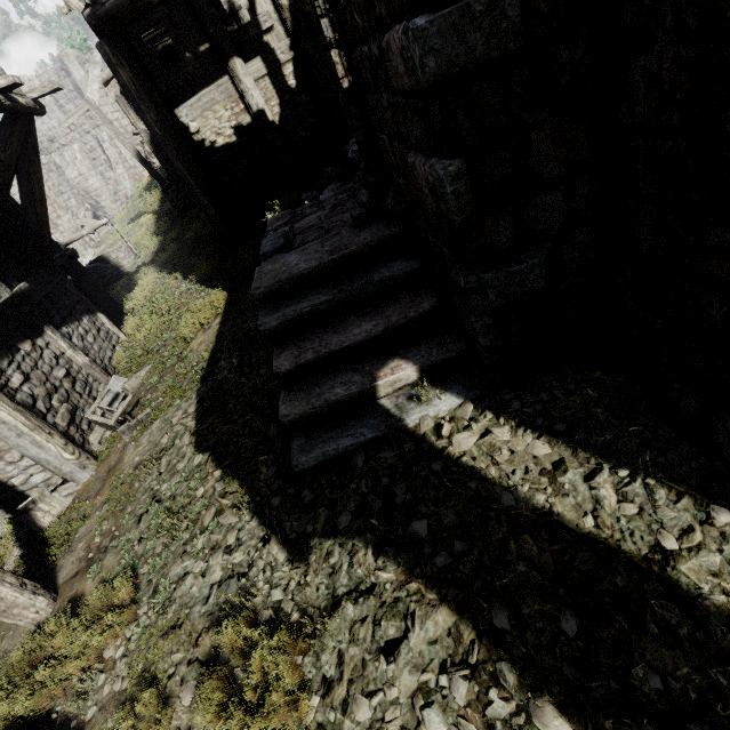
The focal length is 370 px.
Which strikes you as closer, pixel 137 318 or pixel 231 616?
pixel 231 616

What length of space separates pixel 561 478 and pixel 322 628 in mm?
2368

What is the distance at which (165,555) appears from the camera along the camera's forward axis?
171 inches

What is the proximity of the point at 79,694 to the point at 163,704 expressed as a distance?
124cm

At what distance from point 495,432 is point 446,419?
54 cm

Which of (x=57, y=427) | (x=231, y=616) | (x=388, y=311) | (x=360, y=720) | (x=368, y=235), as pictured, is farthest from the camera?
(x=57, y=427)

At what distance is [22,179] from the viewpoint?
25.2 feet

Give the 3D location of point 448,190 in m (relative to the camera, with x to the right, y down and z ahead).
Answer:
(0.59, -1.24, 2.58)

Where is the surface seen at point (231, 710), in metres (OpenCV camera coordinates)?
(-1.10, 2.83, 3.01)

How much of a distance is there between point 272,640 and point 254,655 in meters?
0.21

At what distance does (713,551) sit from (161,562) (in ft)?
17.0

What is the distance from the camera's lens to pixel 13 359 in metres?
6.20

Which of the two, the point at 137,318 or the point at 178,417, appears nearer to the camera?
the point at 178,417

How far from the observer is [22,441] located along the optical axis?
18.4ft

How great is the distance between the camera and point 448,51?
2.08 meters

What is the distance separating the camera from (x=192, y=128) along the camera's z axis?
10.9 m

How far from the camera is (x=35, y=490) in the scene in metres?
5.80

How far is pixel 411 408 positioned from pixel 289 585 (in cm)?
213

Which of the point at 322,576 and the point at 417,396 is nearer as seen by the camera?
the point at 322,576

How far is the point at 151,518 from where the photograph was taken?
4922mm

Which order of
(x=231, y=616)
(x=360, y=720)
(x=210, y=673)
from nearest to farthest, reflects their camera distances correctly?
1. (x=360, y=720)
2. (x=210, y=673)
3. (x=231, y=616)

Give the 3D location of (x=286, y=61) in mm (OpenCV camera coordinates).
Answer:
(-2325, -8978, 10798)

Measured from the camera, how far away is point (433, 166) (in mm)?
2624
